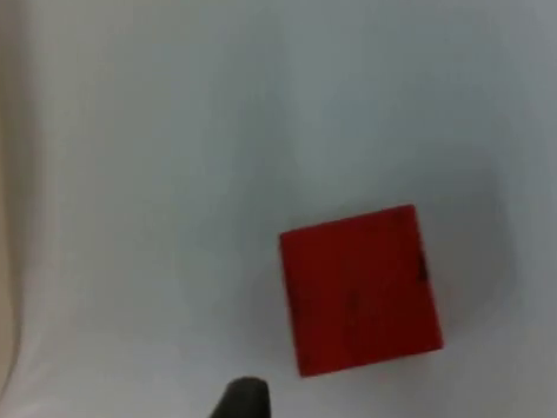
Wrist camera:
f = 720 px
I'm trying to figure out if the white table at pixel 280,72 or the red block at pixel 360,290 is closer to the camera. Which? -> The red block
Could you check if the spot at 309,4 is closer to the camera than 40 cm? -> Yes
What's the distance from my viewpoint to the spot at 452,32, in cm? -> 30.6 cm
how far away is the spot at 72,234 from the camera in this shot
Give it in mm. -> 307 mm
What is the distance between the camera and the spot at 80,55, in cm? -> 32.8 cm
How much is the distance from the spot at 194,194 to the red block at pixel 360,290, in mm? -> 100 mm
